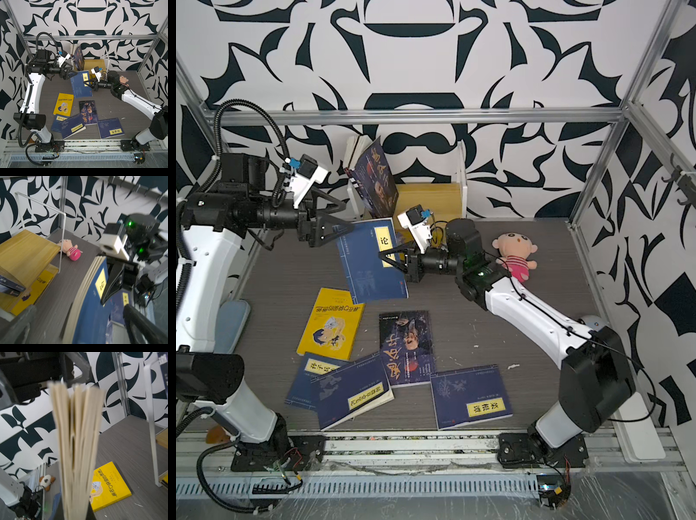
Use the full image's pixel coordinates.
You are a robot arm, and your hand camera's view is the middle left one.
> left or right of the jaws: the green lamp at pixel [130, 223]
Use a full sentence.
The lateral correction needed for the green lamp at pixel [130, 223] is to the right.
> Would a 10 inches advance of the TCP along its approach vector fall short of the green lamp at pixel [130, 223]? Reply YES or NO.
NO
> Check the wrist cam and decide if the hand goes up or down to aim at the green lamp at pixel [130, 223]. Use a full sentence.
Seen from the hand camera, aiming at the green lamp at pixel [130, 223] calls for a shift up.
